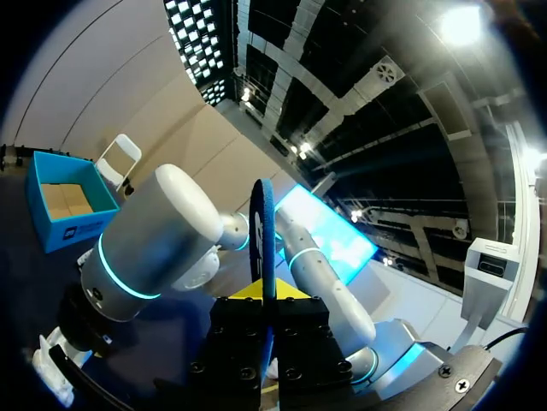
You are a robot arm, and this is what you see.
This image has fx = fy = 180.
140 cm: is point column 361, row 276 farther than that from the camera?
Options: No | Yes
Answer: Yes
